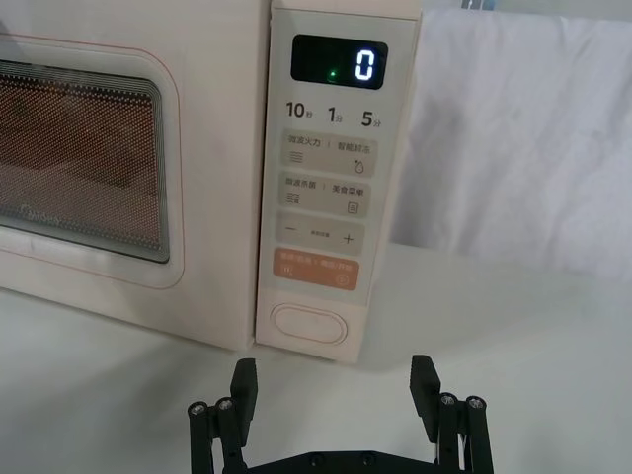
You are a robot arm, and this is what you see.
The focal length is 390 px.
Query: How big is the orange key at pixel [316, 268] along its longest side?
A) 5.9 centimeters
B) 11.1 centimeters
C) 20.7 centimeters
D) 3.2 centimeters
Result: A) 5.9 centimeters
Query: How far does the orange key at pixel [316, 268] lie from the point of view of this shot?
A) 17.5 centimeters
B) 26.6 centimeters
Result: B) 26.6 centimeters
